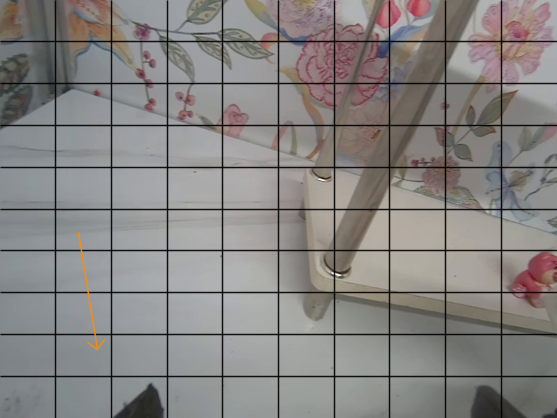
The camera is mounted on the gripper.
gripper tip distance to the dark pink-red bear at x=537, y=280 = 35.3 cm.
